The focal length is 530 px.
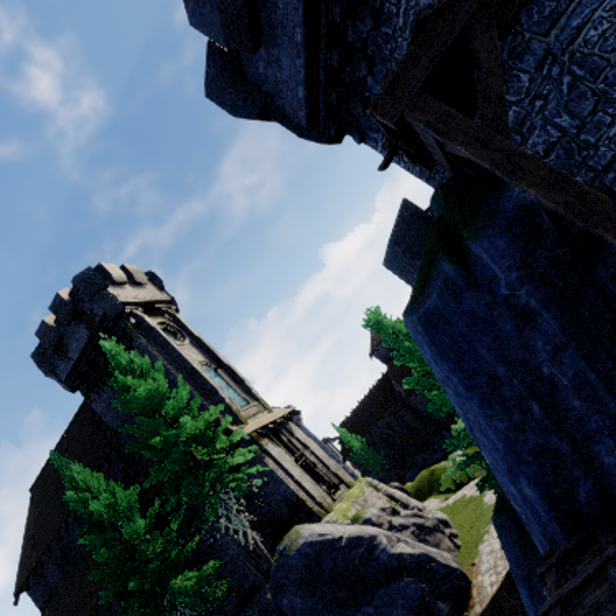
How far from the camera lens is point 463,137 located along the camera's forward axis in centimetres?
615

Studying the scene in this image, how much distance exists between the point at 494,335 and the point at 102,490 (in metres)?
21.6

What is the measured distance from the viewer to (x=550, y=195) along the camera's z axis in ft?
19.3

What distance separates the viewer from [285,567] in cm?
2107

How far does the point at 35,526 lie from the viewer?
35120 millimetres

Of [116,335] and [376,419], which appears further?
[376,419]

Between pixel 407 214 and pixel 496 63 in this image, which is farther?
pixel 407 214

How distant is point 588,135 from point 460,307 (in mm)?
3210

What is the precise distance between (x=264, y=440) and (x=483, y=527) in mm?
11197

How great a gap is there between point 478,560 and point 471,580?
98 cm

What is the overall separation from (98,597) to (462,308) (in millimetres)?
29017

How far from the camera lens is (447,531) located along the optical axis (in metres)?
27.7

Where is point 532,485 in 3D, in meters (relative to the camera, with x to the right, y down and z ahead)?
(2.97, 2.41, 7.66)

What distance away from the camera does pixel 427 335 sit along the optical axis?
8635mm

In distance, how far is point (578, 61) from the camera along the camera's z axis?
771cm

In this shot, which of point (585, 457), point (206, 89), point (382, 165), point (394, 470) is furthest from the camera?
point (394, 470)

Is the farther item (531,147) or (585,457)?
(531,147)

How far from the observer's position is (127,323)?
30821mm

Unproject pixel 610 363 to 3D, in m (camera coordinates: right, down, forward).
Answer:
(3.59, 0.68, 7.03)

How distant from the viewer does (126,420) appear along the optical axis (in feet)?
101

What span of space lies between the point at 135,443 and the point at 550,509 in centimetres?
1945

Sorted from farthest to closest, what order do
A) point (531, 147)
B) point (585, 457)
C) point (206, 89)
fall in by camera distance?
point (206, 89), point (531, 147), point (585, 457)

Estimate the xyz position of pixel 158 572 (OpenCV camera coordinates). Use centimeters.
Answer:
(-703, 1235, 2368)
